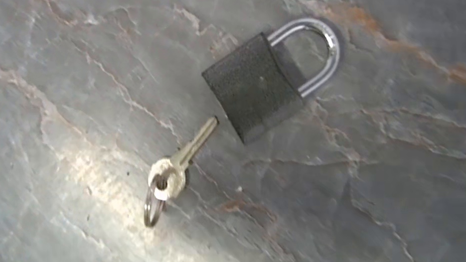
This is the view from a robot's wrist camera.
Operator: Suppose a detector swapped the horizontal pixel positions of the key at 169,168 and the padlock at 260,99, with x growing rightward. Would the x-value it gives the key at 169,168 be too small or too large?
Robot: too large
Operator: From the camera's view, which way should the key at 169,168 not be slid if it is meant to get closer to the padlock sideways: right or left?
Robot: left
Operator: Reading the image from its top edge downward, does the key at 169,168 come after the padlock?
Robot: yes
